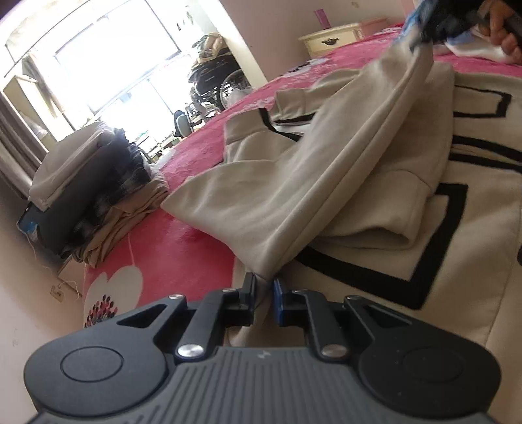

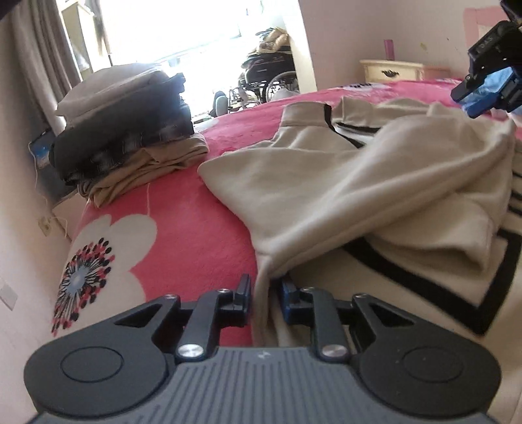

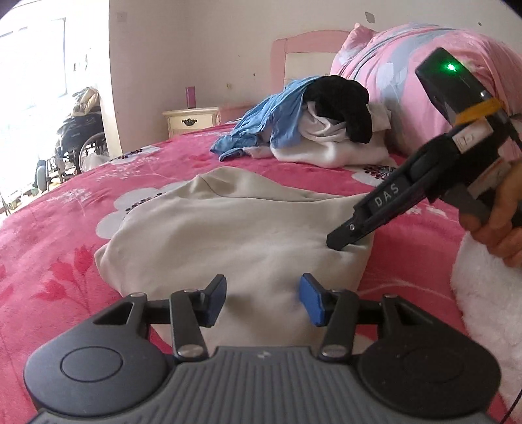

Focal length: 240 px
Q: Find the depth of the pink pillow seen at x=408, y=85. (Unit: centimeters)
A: 48.3
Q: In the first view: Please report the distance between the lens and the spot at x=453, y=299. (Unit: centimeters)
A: 10.7
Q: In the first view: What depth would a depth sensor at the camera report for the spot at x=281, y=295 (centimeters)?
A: 10.4
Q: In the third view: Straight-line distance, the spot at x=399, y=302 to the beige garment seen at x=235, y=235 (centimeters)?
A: 15.8
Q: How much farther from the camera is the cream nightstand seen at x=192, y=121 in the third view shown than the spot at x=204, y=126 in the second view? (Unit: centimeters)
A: 89.8
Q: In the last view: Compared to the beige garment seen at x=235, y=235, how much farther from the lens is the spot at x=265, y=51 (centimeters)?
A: 117.6
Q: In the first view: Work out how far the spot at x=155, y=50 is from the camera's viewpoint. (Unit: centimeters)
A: 237.6
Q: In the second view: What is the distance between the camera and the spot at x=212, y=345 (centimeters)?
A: 6.6
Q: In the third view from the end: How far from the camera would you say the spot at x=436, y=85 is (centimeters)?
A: 22.3
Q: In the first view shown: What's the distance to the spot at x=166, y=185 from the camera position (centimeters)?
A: 41.9
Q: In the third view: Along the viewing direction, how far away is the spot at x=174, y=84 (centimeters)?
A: 164.0
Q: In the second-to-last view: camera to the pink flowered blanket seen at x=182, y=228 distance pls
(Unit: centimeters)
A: 23.8
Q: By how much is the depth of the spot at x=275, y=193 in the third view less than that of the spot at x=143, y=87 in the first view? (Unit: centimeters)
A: 220.8
